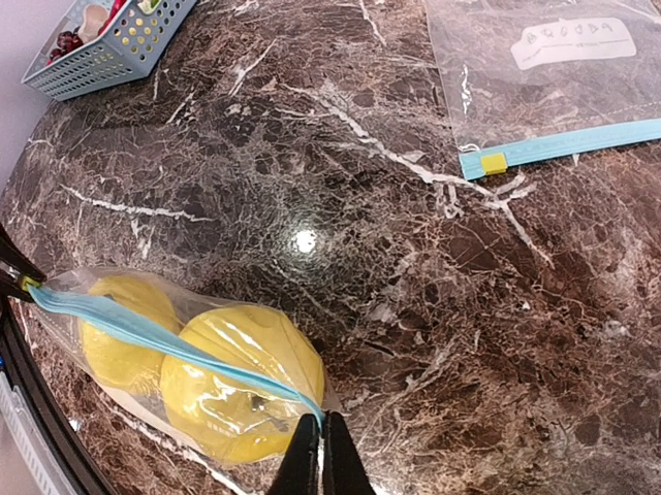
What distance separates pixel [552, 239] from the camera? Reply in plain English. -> The camera is 16.5 centimeters from pixel [552, 239].
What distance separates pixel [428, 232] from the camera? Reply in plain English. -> The camera is 19.1 centimeters from pixel [428, 232].
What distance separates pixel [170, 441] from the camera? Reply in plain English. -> The camera is 20.9 centimeters from pixel [170, 441].
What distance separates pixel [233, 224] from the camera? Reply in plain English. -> The camera is 23.8 centimeters from pixel [233, 224].
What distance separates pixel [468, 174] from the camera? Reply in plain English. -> The camera is 18.5 centimeters from pixel [468, 174].
